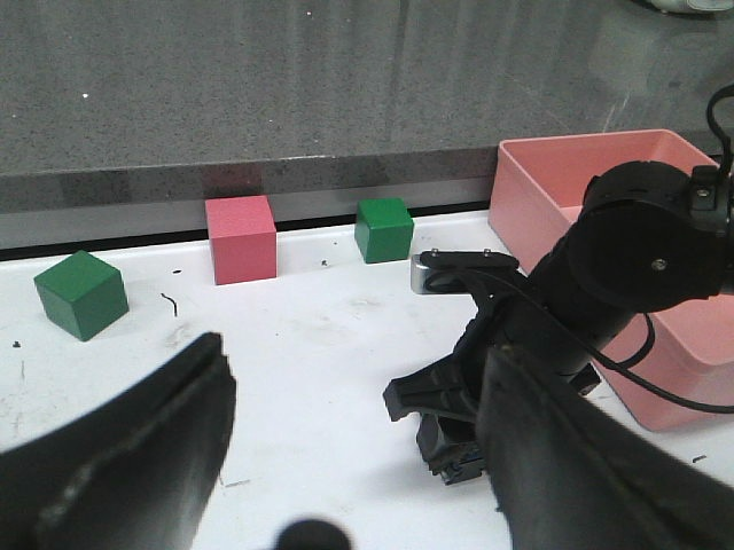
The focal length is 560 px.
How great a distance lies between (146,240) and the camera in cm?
58.4

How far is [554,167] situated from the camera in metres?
0.653

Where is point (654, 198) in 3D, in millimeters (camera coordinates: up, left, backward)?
(22, -122, -241)

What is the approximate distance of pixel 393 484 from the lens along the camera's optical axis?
409 mm

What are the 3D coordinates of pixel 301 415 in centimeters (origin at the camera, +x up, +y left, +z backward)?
(-13.1, 5.3, -44.5)

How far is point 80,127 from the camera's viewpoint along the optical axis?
0.563 m

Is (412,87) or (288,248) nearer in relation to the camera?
(288,248)

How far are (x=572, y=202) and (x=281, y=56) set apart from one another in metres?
0.423

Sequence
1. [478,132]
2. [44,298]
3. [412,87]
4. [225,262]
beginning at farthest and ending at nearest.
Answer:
[412,87], [478,132], [225,262], [44,298]

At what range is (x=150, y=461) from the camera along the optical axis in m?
0.079

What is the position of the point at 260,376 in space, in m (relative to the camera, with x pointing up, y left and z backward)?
(-0.106, 0.089, -0.470)

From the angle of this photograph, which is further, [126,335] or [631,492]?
[126,335]

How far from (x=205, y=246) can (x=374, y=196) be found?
0.189 meters

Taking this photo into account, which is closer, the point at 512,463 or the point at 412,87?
the point at 512,463

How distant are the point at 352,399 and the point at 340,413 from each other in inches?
0.66

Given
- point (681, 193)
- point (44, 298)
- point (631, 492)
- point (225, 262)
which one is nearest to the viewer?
point (631, 492)

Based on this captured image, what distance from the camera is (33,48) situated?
0.693 m

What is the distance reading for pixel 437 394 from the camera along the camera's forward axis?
340 millimetres

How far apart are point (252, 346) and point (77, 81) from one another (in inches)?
15.02

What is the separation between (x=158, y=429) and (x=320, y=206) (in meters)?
0.543

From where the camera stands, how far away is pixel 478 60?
0.819m

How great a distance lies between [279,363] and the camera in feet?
1.584

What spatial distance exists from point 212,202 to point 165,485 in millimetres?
487
